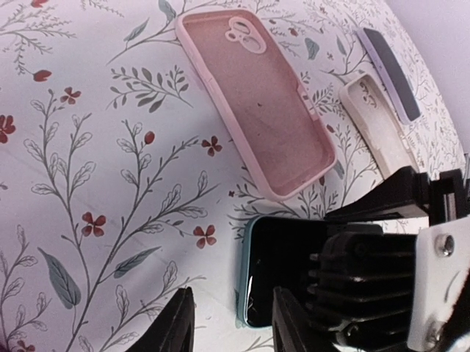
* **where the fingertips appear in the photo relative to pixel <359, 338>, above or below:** above
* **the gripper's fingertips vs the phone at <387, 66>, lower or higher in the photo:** lower
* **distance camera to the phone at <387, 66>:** 27.3 cm
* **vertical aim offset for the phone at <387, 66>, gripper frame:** 9.9 cm up
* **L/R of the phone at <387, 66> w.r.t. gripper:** right
